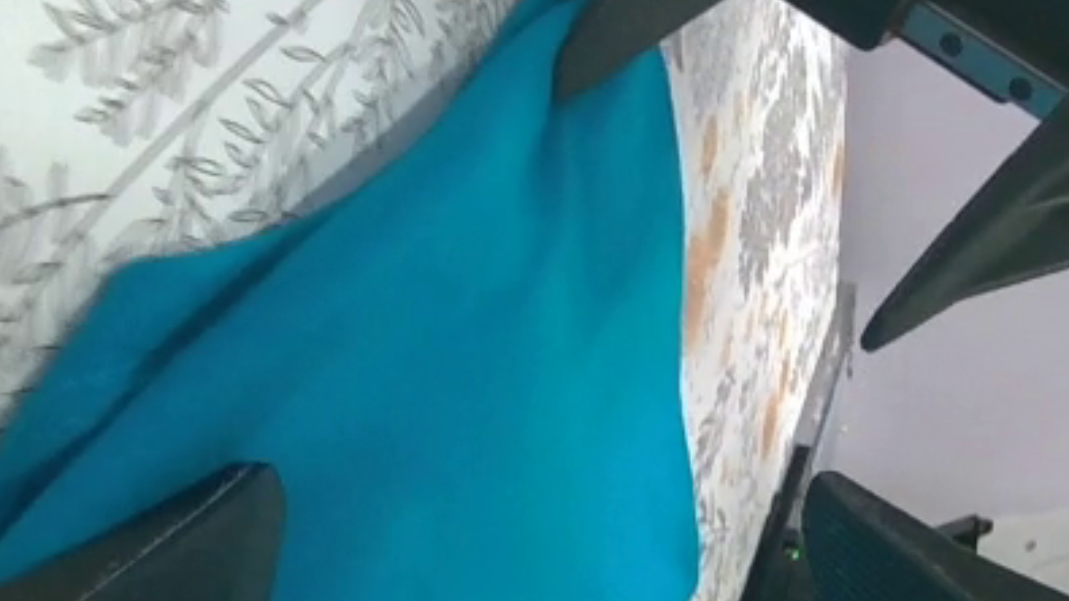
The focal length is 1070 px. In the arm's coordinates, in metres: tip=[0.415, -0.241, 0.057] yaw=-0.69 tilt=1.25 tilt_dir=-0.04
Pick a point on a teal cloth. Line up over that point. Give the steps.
Teal cloth: at (445, 350)
Where the gripper would land: (309, 450)
Error right in the image: about 0.040 m
Error up in the image: about 0.006 m
Image right, in the arm's axes = (cos(yaw), sin(yaw)) = (cos(-0.69), sin(-0.69)) = (0.771, -0.637)
Image up, in the arm's axes = (-sin(yaw), cos(yaw)) = (0.637, 0.771)
Move = error right * image right + error up * image up = 0.040 * (0.771, -0.637) + 0.006 * (0.637, 0.771) = (0.035, -0.021) m
Goal = tip + move = (0.415, -0.241) + (0.035, -0.021) = (0.450, -0.262) m
Length of the move = sqrt(0.035^2 + (-0.021)^2) = 0.041 m
Lined up before moving (within 0.02 m)? 0.041 >= 0.02, so no
